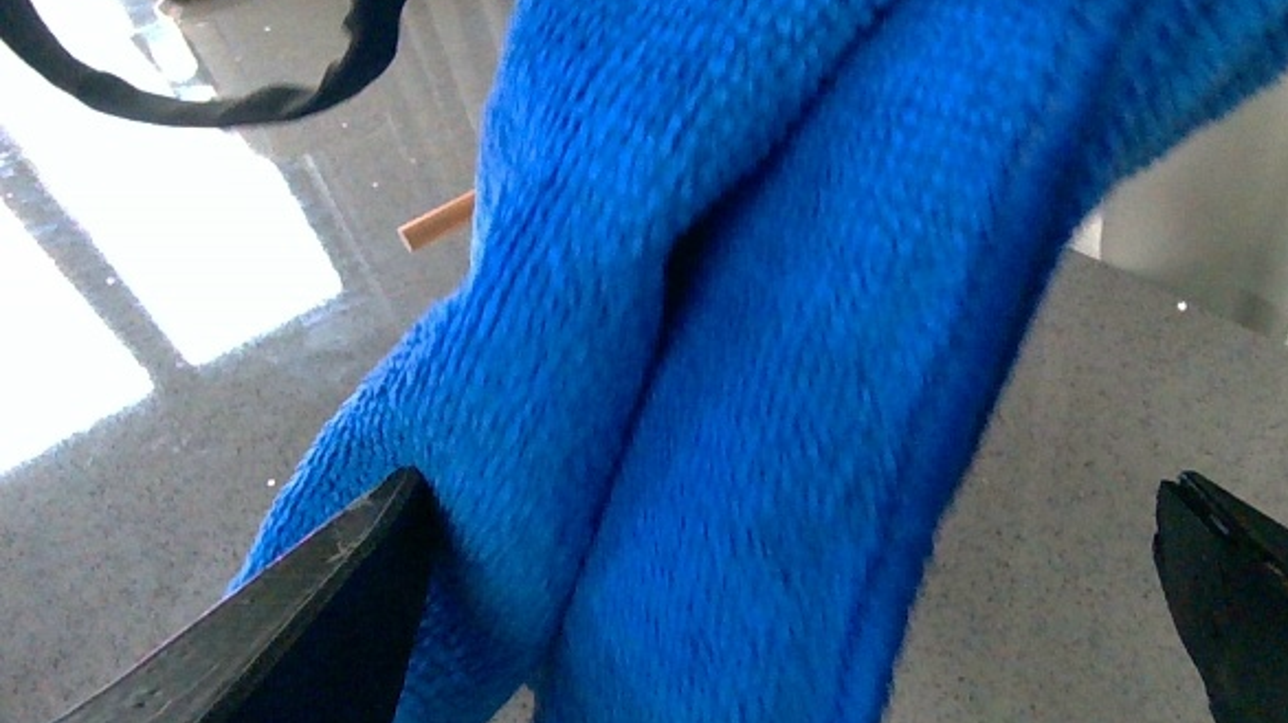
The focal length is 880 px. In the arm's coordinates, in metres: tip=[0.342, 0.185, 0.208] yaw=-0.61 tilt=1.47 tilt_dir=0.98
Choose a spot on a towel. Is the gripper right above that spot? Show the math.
Towel: pixel (838, 245)
Spot straight below the gripper: (771, 494)
Error right in the image ~ 0.010 m
Error up in the image ~ -0.005 m (measured parallel to the ground, though from here the point appears above the landing spot)
Image right, in the arm's axes = (cos(yaw), sin(yaw)) = (cos(-0.61), sin(-0.61)) = (0.820, -0.573)
Image up, in the arm's axes = (-sin(yaw), cos(yaw)) = (0.573, 0.820)
Move = error right * image right + error up * image up = 0.010 * (0.820, -0.573) + (-0.005) * (0.573, 0.820) = (0.005, -0.010) m
Target = tip + move = (0.342, 0.185) + (0.005, -0.010) = (0.347, 0.175) m
Length of the move = sqrt(0.005**2 + (-0.010)**2) = 0.011 m
Lined up (within 0.02 m)? 0.011 < 0.02, so yes
